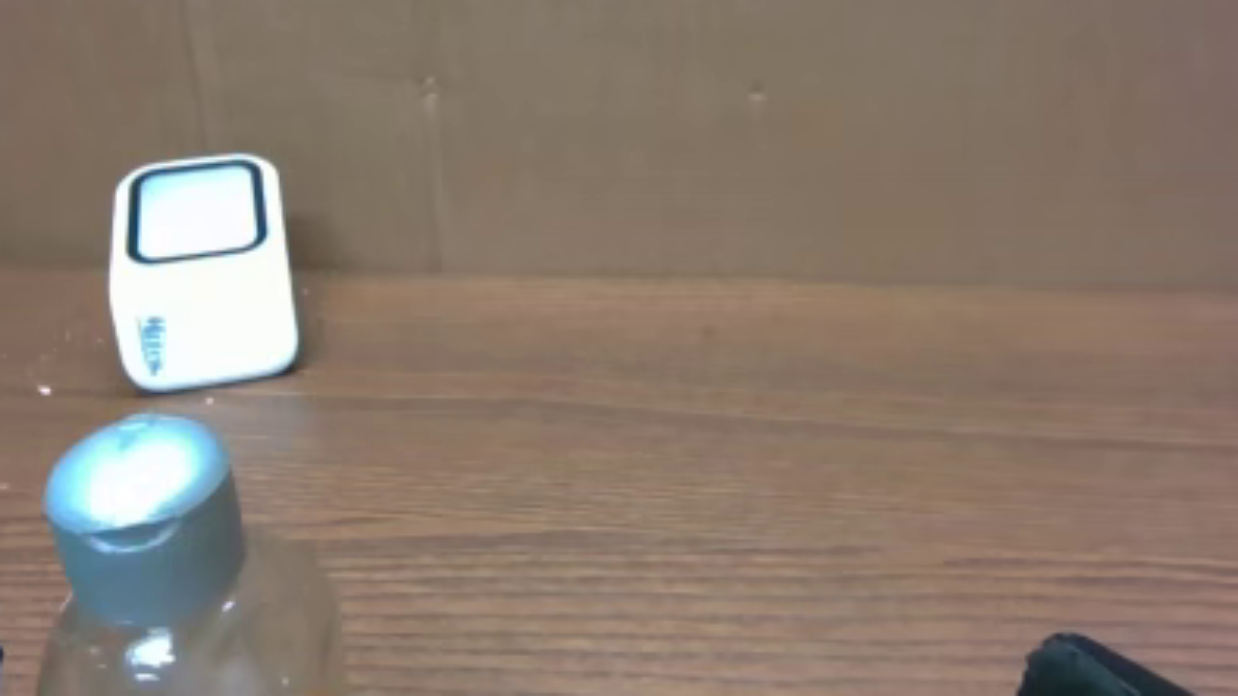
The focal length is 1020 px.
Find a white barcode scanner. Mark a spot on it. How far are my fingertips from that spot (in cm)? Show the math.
Where the fingertips would meet: at (531, 683), depth ≈ 9.5 cm
White barcode scanner: at (205, 315), depth ≈ 51.1 cm
Forward = object depth - fingertip depth = 51.1 - 9.5 = 41.6 cm
Right of the fingertips ≈ -16.5 cm
Down from the fingertips ≈ -3.2 cm
Distance = sqrt(forward^2 + right^2 + down^2) = sqrt(41.6^2 + (-16.5)^2 + (-3.2)^2) = 44.9 cm
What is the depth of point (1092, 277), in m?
0.588
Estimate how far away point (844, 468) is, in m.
0.440
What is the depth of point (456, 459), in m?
0.459
